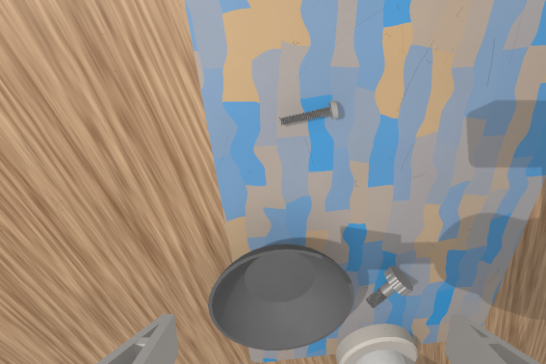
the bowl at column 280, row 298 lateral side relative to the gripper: left
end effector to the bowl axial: 19cm
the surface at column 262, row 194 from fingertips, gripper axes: 3cm to the left, 1cm up and 16cm forward
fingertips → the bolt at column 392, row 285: 20cm
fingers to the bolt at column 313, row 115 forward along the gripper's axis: 14cm
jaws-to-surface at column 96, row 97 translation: 13cm to the left, 8cm up and 13cm forward
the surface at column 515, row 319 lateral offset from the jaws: 25cm to the right
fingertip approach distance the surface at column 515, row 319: 23cm
